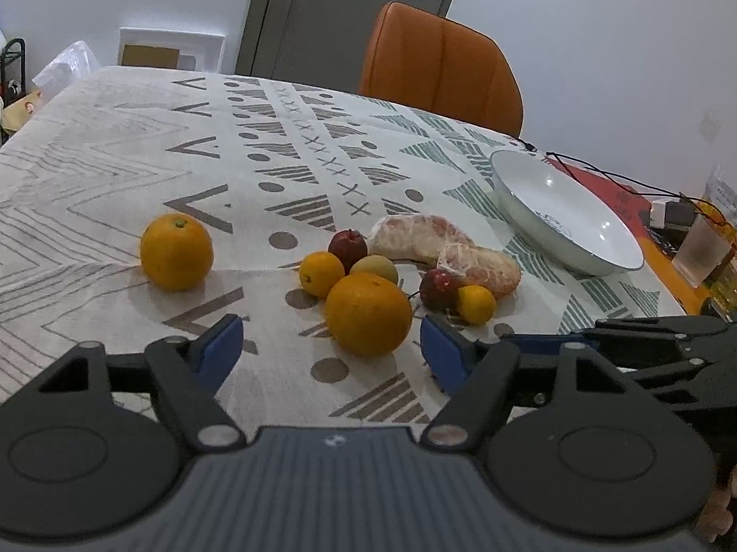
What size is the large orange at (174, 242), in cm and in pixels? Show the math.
True span ~ 3.8 cm
Edge pixels: (169, 213), (182, 290)
Span in the image = sqrt((182 - 169)**2 + (290 - 213)**2) = 78 px
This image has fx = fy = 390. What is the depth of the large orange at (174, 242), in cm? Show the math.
Distance = focal length * true span / span in the image = 390 * 3.8 / 78 = 19.0 cm
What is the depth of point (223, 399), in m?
0.147
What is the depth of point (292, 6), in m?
1.460
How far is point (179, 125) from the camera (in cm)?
32.3
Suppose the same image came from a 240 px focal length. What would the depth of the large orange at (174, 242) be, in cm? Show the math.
Distance = focal length * true span / span in the image = 240 * 3.8 / 78 = 11.7 cm
